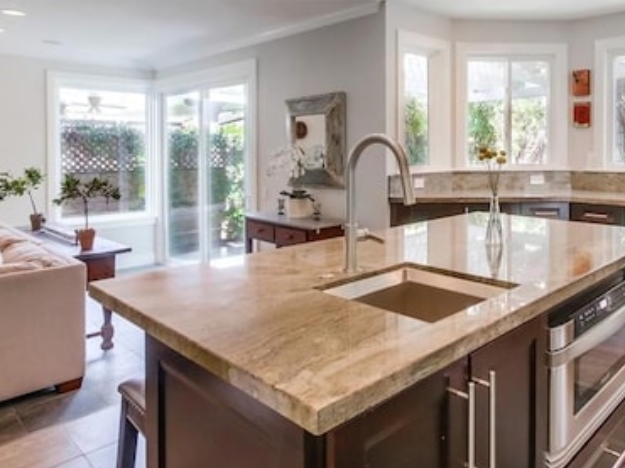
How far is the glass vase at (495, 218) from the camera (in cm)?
215.0
